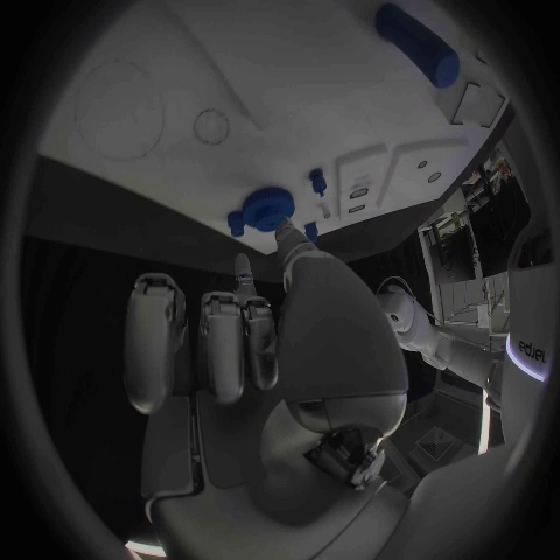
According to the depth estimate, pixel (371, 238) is 38.1 cm from the camera.
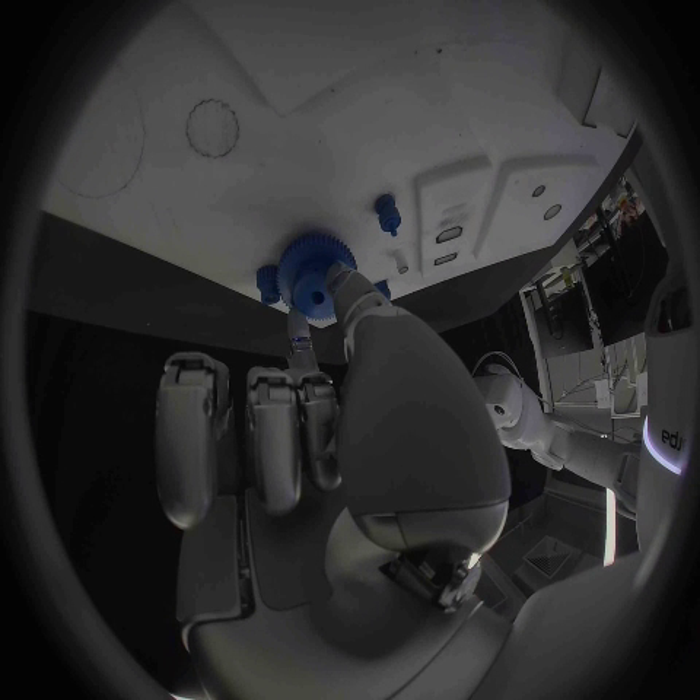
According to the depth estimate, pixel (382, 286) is 20.9 cm from the camera.
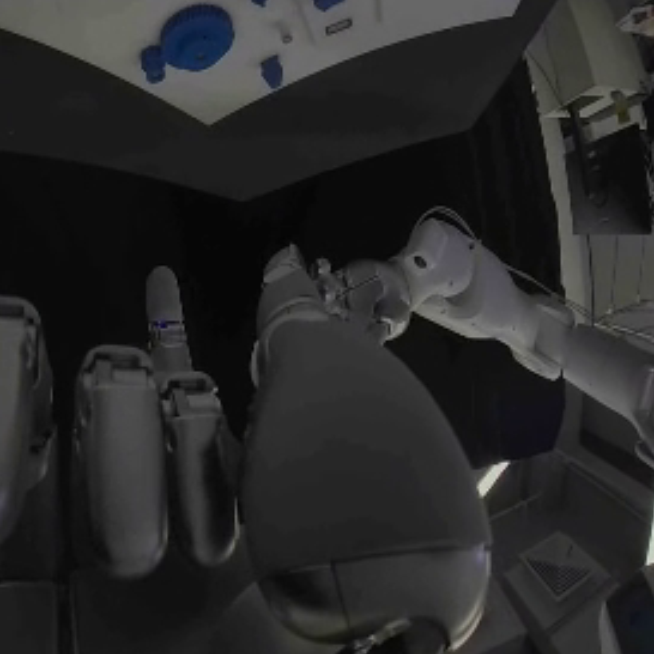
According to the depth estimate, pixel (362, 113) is 49.5 cm from the camera.
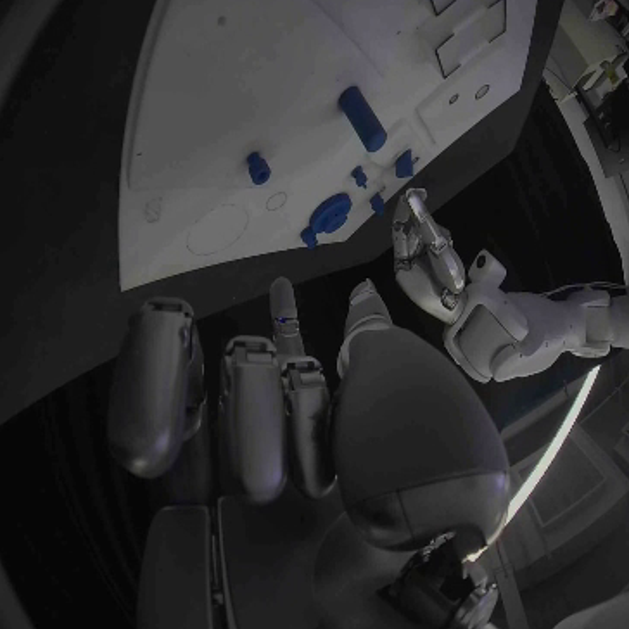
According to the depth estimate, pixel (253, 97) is 10.2 cm from the camera.
